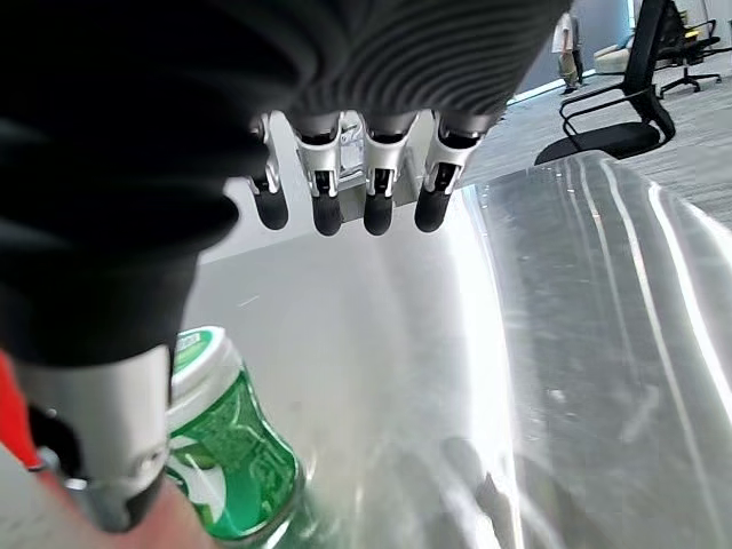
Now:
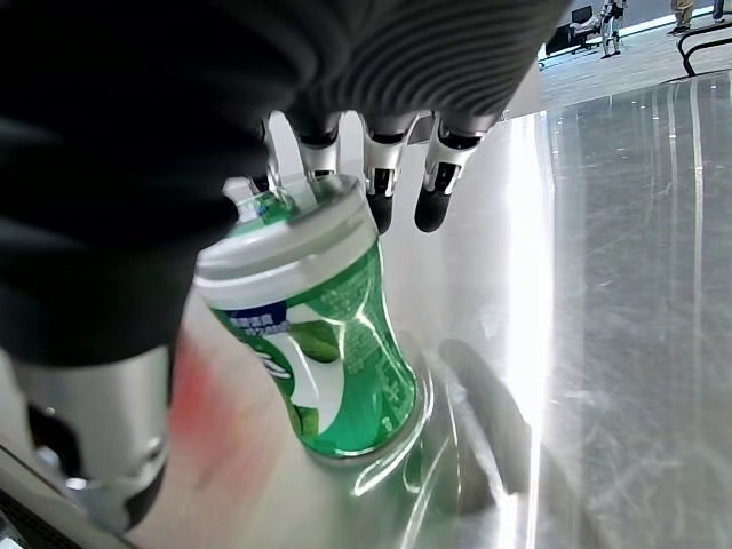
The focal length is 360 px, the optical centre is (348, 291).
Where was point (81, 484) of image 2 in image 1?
on the gripper
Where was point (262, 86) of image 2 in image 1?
on the gripper
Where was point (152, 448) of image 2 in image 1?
on the gripper
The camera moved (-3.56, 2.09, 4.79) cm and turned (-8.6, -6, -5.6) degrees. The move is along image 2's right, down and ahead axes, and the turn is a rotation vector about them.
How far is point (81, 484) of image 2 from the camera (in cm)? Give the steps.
Match in image 1: it moves with the camera, so can't triangulate
Estimated depth ≈ 6.1 cm
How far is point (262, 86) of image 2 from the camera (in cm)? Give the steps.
Match in image 1: it moves with the camera, so can't triangulate
Estimated depth ≈ 5.0 cm
